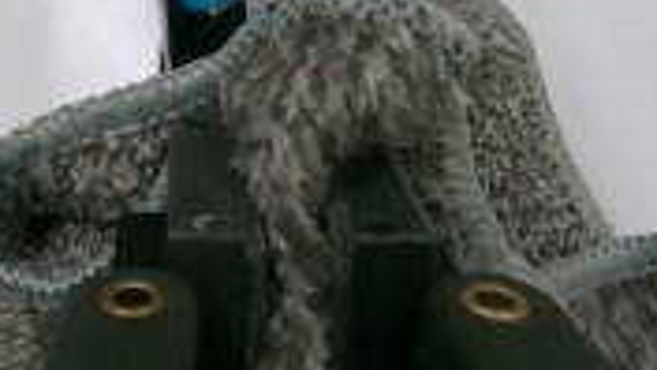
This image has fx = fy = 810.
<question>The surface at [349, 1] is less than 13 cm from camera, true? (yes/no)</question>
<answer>yes</answer>
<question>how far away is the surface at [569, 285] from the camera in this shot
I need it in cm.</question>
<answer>11.7 cm</answer>
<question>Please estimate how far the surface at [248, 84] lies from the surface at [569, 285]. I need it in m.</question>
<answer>0.054 m</answer>
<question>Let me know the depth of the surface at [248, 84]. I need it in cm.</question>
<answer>9.0 cm</answer>
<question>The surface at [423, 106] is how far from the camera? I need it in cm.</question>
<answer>9.5 cm</answer>
